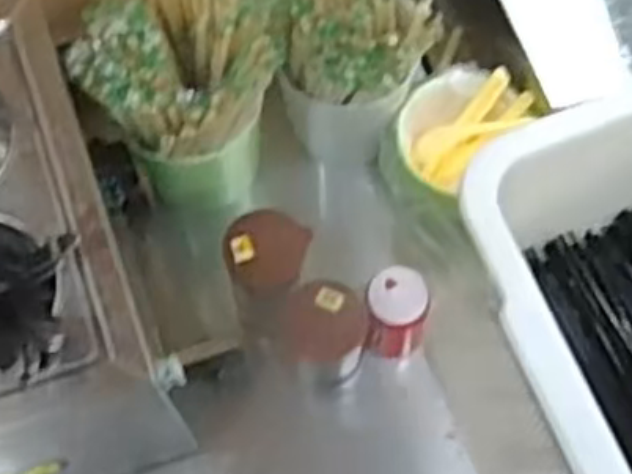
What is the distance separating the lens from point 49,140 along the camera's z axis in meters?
0.658

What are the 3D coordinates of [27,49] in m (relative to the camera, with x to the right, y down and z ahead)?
(-0.187, -0.121, 0.676)

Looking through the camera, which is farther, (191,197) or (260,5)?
(191,197)

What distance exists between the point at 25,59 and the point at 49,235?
0.404 feet

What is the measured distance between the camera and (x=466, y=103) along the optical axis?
0.838 m

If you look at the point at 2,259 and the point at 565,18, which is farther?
the point at 565,18

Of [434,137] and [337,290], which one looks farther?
[434,137]

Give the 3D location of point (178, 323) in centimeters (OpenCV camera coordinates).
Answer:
(-13.9, 8.7, 103.8)

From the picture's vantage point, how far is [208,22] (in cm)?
65.3

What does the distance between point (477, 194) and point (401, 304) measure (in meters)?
0.105

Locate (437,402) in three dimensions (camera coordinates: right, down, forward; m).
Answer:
(0.095, 0.129, 0.795)

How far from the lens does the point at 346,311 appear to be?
2.374 ft

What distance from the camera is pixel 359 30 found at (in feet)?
2.241

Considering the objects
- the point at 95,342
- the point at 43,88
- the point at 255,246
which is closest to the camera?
the point at 95,342

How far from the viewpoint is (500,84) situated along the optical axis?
2.719ft

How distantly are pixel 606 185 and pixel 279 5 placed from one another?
0.317 m

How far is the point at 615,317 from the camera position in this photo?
79.2 cm

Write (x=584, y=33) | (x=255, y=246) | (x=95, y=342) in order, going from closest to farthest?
(x=95, y=342) < (x=255, y=246) < (x=584, y=33)

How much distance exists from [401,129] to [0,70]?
0.313m

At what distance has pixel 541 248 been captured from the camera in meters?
0.826

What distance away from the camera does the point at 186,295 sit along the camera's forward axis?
1.031 metres

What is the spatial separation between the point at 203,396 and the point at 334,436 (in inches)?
4.27

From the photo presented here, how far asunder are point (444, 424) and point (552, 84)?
276 mm
